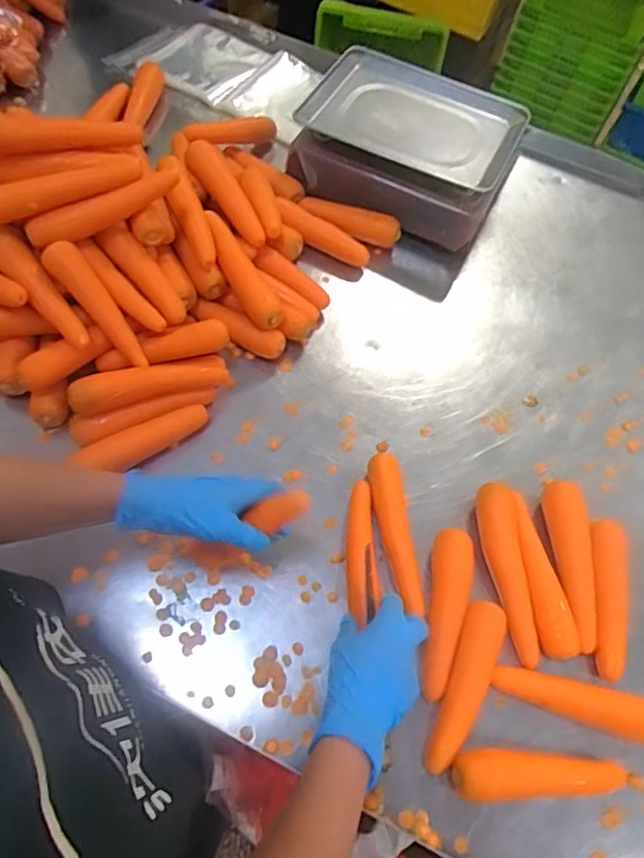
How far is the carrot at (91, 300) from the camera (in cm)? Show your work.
Endpoints: (45, 248), (148, 365)
Physical size: about 19.1 cm
Size in the image = sqrt((148 - 45)^2 + (365 - 248)^2) = 156 px
Focal length: about 560 px
Distance = focal length * physical size / size in the image = 560 * 19.1 / 156 = 68.6 cm
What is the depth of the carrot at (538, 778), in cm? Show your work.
Endpoints: (451, 775), (627, 775)
Physical size: about 17.3 cm
Size in the image = 627 - 451 = 176 px
Distance = focal length * physical size / size in the image = 560 * 17.3 / 176 = 55.0 cm
